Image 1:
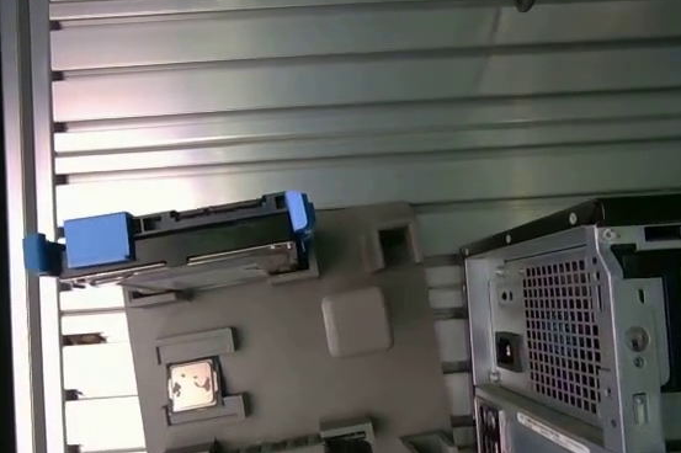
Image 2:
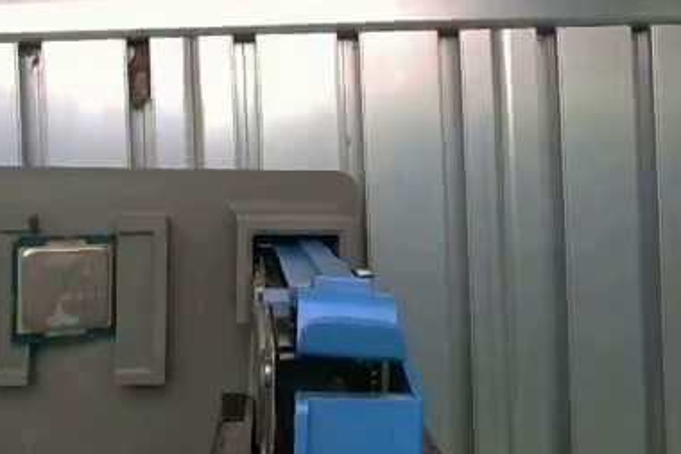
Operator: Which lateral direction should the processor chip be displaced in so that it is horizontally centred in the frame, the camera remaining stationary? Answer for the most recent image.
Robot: right
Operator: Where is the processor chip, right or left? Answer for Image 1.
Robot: left
